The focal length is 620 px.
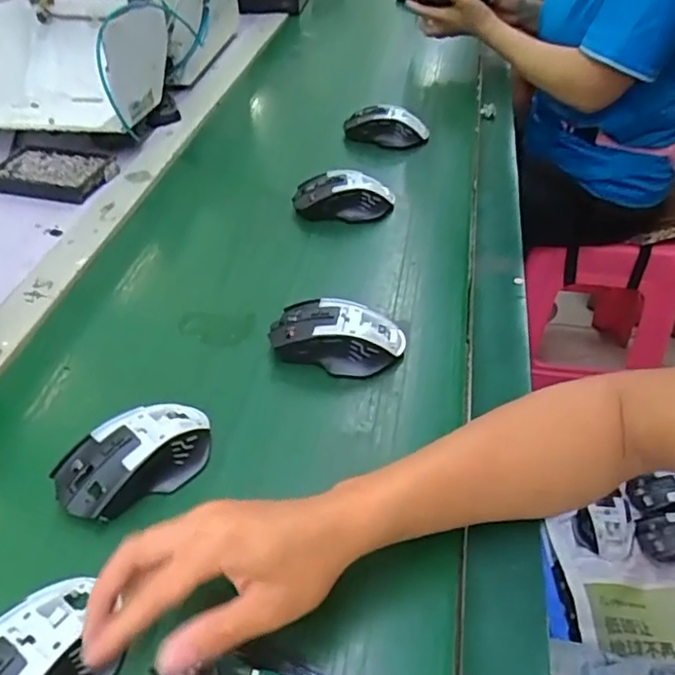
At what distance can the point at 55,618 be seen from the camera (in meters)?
0.35

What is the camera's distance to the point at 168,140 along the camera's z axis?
88.4cm

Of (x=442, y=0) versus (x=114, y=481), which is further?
(x=442, y=0)

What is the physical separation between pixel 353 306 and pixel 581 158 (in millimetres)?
691

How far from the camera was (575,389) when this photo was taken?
411 millimetres

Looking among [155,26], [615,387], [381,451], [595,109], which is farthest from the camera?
[595,109]

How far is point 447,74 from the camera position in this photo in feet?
3.71

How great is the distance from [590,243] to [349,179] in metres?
0.61

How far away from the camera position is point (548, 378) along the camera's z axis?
1263 millimetres

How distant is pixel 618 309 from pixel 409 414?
1.25 meters

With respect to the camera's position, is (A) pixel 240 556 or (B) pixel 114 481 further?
(B) pixel 114 481

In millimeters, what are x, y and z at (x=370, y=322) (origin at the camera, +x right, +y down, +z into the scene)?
(29, -13, 533)

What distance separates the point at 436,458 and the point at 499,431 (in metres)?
0.04

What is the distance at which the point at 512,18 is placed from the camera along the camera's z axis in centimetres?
108.4

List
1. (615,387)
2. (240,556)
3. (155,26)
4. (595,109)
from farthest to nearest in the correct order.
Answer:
1. (595,109)
2. (155,26)
3. (615,387)
4. (240,556)

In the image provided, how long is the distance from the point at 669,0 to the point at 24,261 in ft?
2.80

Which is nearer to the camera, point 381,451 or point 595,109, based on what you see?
point 381,451

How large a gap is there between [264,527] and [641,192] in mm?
969

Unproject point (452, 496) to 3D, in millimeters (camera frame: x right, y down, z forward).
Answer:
(70, 97, 376)

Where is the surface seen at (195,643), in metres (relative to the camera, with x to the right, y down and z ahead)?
(-0.071, 0.153, 0.309)

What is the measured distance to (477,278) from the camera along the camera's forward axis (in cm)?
61.7

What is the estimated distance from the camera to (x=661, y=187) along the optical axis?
1039 millimetres

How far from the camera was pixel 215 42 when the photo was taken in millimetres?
1128
